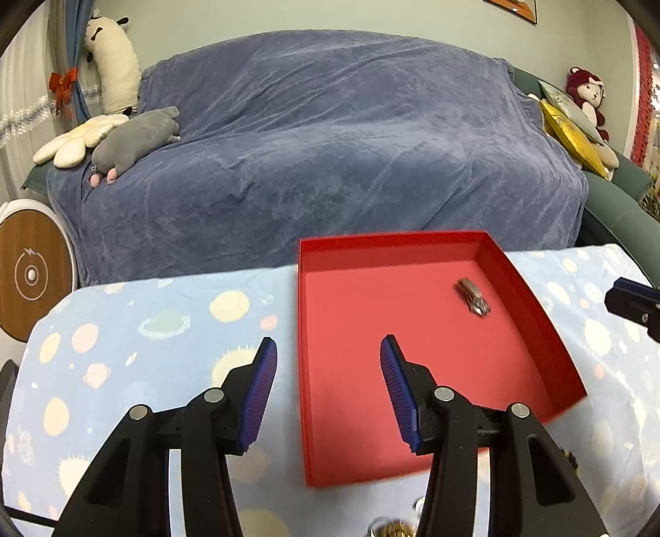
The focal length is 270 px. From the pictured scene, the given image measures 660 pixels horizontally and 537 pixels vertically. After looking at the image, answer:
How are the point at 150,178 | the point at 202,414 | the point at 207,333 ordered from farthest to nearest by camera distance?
the point at 150,178 → the point at 207,333 → the point at 202,414

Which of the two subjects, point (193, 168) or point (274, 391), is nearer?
point (274, 391)

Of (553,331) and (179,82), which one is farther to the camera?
(179,82)

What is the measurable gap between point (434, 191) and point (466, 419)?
77.0 cm

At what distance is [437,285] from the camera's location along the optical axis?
0.990 feet

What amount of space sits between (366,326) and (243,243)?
24.28 inches

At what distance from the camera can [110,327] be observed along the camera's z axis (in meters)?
0.253

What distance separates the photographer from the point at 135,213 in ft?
2.249

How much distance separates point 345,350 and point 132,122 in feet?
3.736

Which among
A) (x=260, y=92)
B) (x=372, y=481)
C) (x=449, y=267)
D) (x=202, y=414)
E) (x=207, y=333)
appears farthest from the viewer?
(x=260, y=92)

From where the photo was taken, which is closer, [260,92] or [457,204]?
[457,204]

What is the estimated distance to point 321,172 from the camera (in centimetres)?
69.9

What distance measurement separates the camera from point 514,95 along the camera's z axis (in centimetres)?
96.5

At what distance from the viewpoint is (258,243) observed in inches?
30.89

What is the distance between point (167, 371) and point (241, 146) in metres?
0.760

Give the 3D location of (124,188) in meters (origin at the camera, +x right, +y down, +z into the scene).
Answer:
(-0.686, -0.276, 0.667)

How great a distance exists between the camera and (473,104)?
37.10 inches

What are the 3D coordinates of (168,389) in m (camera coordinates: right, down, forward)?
(-0.157, 0.116, 0.204)

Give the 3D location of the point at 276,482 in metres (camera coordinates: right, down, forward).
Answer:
(-0.041, 0.160, 0.150)

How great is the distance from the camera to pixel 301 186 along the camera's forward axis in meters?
0.710

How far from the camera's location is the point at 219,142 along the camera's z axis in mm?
815

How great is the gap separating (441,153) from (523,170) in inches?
13.45

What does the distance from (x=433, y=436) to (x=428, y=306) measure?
231 millimetres
